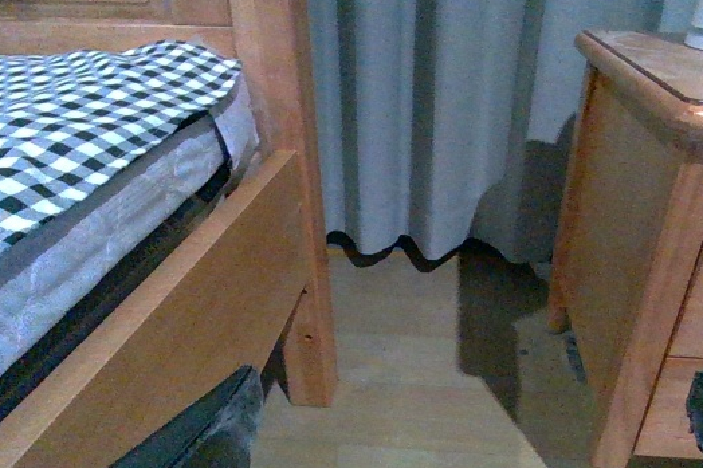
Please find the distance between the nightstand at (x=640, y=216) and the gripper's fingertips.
Approx. 17in
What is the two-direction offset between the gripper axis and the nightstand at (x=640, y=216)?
Right: 7in, then down: 5in
